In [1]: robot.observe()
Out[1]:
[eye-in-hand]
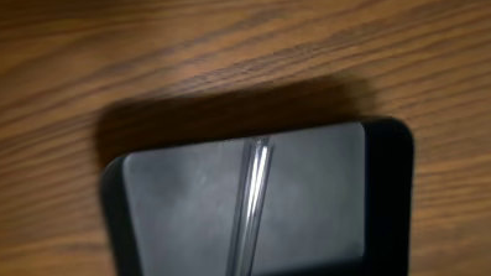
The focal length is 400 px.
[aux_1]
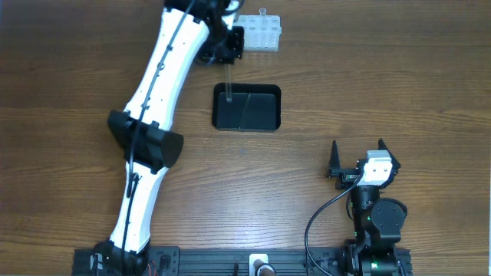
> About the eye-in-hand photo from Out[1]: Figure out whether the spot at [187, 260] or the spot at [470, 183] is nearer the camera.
spot at [187, 260]
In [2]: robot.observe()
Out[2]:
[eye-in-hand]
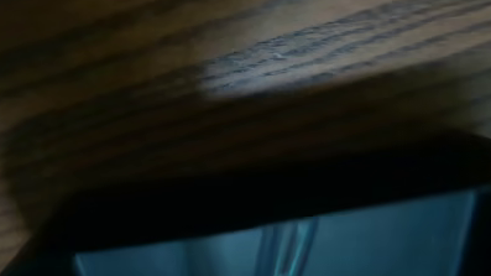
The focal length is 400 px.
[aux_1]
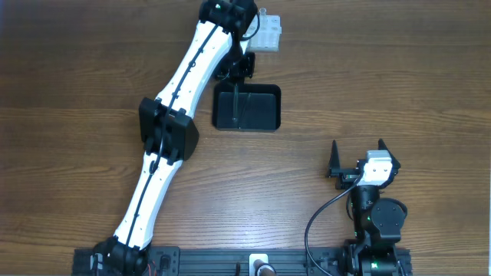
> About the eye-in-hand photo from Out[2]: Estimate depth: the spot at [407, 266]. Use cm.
18
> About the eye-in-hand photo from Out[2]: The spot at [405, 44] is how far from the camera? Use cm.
14
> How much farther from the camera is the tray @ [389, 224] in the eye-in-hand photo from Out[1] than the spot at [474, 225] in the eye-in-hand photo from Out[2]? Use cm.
10
